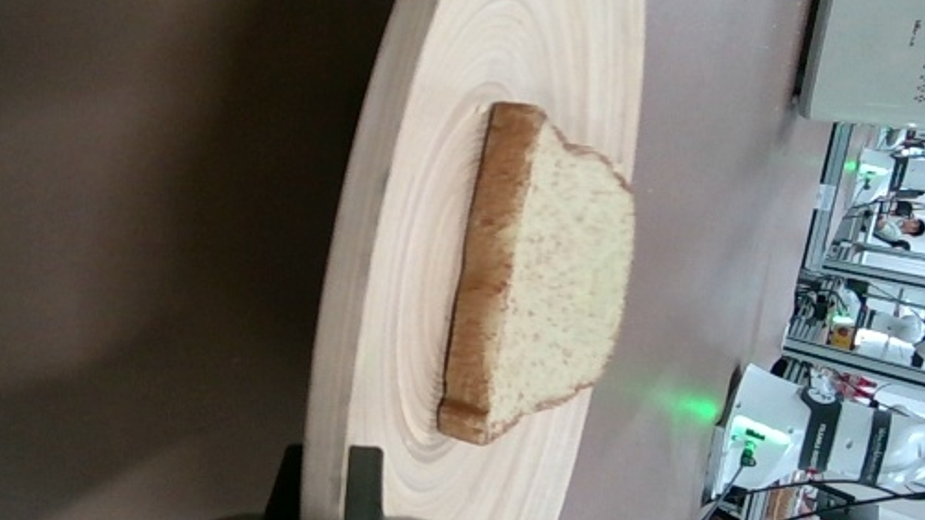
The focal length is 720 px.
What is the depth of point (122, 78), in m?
0.160
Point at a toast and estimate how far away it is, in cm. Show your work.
Pixel: (546, 275)
Opposite edges: (516, 422), (567, 142)
Size in the image = sqrt((567 - 516)^2 + (422 - 142)^2) = 285 px
True size ≈ 9.9 cm
Depth = focal length * true size / size in the image = 720 * 9.9 / 285 = 25.0 cm
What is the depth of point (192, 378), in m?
0.194
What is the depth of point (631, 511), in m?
0.693
